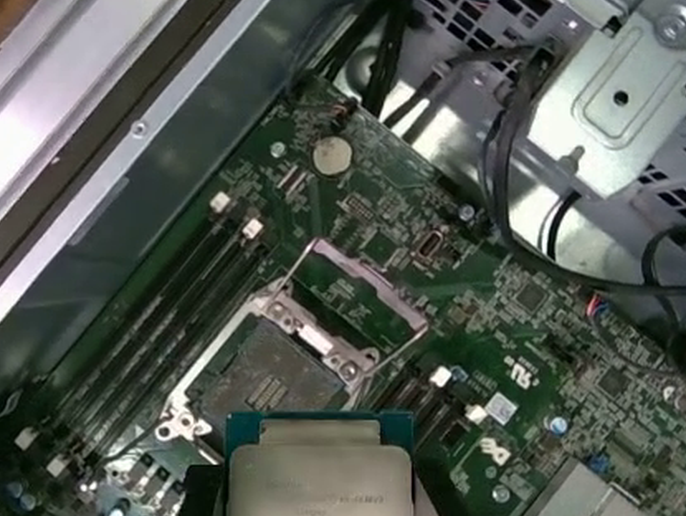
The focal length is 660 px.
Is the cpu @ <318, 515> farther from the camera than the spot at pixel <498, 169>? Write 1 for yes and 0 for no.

0

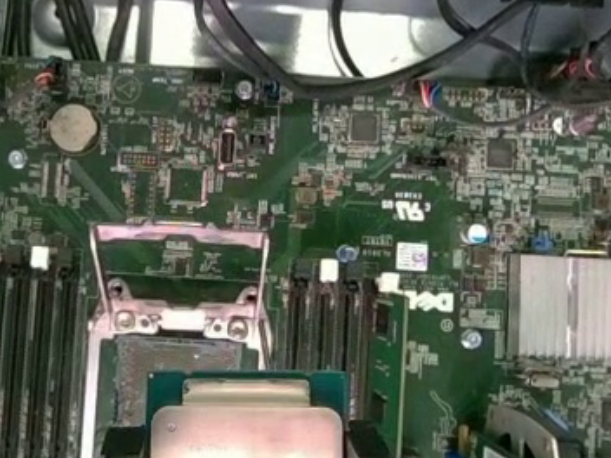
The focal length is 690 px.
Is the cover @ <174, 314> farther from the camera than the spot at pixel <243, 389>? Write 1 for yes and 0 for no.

1

